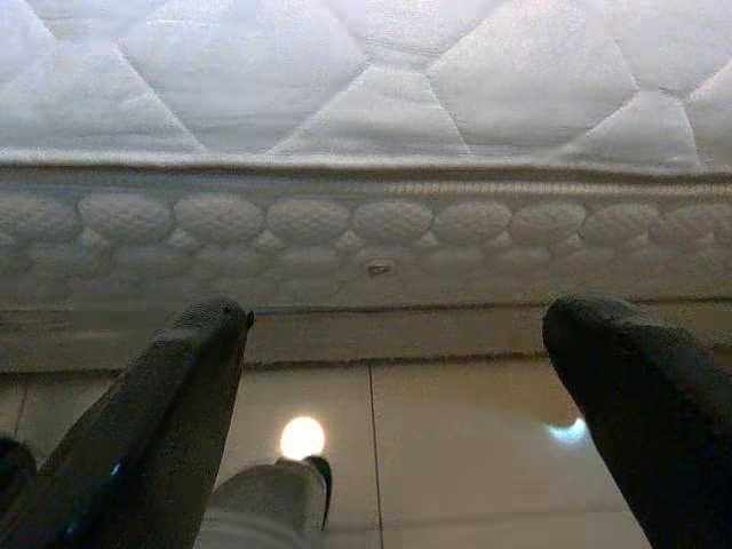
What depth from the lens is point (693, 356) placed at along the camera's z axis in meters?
0.069

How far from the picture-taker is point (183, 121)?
0.290m

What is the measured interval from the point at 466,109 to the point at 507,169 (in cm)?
6.5

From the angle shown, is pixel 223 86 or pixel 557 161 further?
pixel 557 161

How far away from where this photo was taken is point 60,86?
0.888 ft

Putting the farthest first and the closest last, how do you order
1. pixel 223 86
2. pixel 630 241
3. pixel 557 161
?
pixel 630 241, pixel 557 161, pixel 223 86

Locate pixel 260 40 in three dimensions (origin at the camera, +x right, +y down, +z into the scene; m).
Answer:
(-0.063, -0.139, 0.277)

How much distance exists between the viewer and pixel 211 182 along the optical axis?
333mm

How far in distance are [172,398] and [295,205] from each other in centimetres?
30.8

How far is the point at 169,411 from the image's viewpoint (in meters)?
0.063

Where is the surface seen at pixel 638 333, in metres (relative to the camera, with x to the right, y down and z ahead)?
(0.044, 0.010, 0.075)

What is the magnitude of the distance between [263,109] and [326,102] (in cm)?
4.0

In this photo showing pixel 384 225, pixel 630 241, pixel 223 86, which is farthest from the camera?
pixel 630 241

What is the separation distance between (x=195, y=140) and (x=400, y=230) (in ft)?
0.601

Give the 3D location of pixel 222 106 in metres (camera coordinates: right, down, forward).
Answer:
(-0.089, -0.103, 0.287)

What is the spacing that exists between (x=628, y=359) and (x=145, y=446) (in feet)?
0.236

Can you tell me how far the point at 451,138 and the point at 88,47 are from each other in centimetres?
22.9

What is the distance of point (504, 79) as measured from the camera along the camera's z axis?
30.3 centimetres

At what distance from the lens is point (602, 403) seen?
0.271 ft

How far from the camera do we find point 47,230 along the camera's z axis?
0.363 m

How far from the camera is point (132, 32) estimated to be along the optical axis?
0.268 m

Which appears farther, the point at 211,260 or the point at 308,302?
the point at 308,302

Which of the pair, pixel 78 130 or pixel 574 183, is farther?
pixel 574 183
